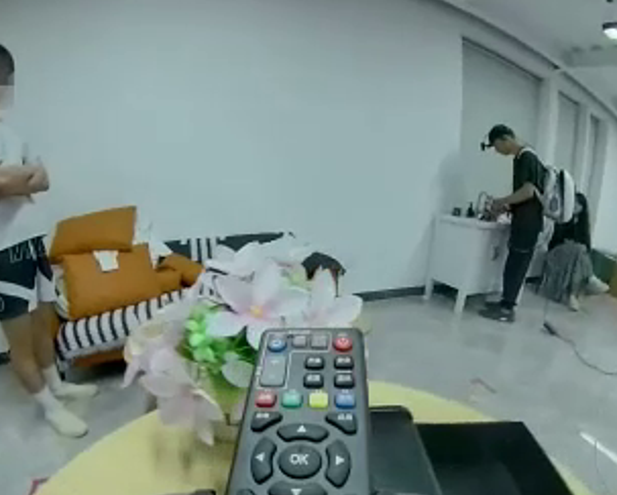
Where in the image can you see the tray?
(501, 471)

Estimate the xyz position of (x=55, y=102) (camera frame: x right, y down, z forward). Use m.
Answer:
(-1.546, -1.030, 1.640)

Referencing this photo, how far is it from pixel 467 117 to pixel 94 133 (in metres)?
3.084

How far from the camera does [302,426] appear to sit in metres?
0.088

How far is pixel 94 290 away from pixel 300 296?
169.3 cm

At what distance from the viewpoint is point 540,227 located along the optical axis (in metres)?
2.172

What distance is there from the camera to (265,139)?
218.2 cm

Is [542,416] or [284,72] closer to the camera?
[542,416]

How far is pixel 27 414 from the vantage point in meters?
1.087

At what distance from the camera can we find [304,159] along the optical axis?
2.301 metres

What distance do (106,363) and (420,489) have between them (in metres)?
2.049

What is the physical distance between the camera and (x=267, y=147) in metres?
2.195

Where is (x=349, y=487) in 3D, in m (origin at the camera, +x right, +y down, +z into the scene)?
(0.014, 0.071, 0.074)

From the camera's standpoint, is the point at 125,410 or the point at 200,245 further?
the point at 200,245

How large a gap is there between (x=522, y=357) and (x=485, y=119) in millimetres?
2372

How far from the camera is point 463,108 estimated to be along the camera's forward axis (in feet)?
9.351

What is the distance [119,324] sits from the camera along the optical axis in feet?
4.641

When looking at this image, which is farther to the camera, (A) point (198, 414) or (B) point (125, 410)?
(B) point (125, 410)
